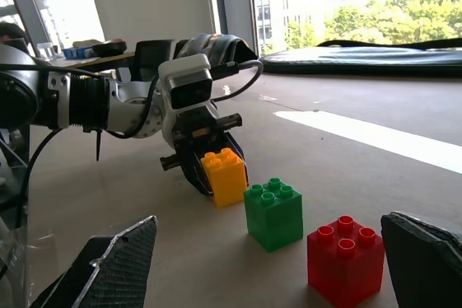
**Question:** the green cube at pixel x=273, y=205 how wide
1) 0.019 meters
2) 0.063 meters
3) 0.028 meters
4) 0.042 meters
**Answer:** 4)

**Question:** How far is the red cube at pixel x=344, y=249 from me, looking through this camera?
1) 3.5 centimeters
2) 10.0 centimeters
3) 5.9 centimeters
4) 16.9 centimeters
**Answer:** 4)

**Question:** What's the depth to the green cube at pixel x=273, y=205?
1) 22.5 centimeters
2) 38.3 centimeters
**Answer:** 1)

